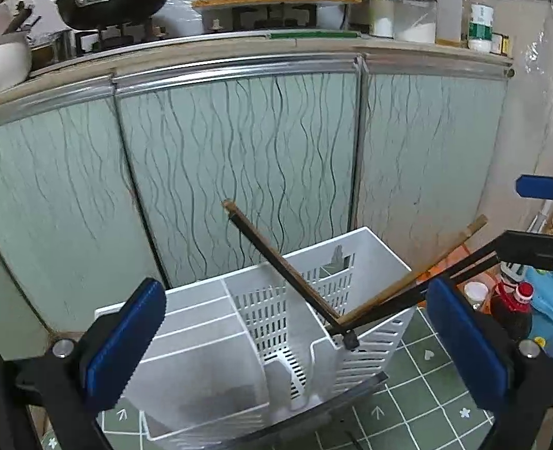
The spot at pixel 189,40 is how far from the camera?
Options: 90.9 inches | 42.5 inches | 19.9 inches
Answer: 19.9 inches
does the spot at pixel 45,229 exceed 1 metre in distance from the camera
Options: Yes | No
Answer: No
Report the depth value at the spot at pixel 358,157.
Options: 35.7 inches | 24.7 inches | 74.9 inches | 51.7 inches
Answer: 24.7 inches
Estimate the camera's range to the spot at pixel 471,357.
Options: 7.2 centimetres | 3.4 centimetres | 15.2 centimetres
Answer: 7.2 centimetres
